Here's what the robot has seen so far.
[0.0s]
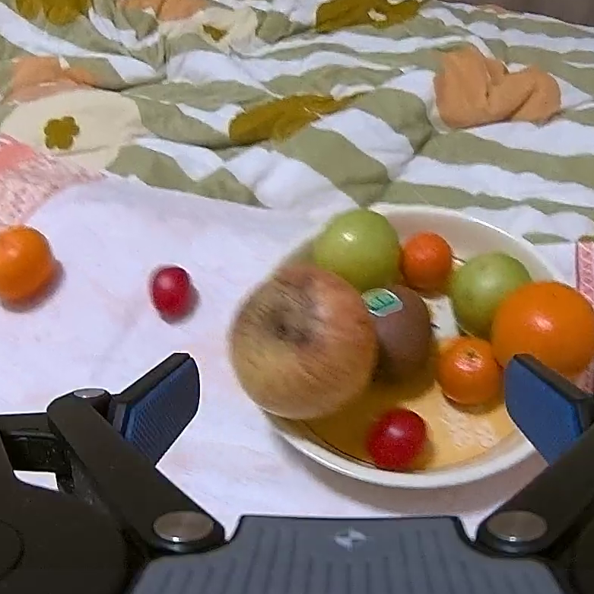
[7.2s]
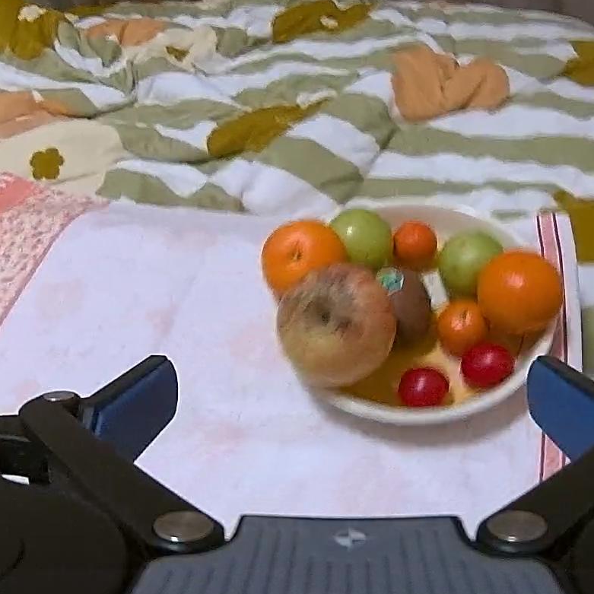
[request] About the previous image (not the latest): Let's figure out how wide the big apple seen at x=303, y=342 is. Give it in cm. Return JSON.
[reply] {"estimate_cm": 7.0}
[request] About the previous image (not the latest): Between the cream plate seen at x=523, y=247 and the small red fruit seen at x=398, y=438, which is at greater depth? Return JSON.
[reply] {"estimate": "cream plate"}
